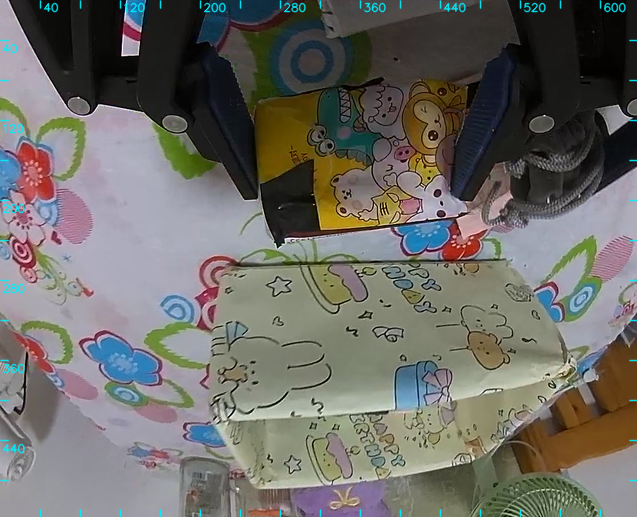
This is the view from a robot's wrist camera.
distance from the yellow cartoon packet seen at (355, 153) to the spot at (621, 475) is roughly 92.6cm
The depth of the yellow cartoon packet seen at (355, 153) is 10.7cm.
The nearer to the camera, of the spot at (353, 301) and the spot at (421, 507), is the spot at (353, 301).
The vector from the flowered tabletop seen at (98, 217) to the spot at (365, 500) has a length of 47.8cm.
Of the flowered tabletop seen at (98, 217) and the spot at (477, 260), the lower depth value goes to the flowered tabletop seen at (98, 217).
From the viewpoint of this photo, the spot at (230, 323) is 17.0cm away.
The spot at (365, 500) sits 41.1cm from the camera.
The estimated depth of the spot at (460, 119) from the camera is 10.4cm.
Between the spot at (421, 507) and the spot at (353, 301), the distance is 54.9cm.
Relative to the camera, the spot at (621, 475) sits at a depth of 45.5cm.
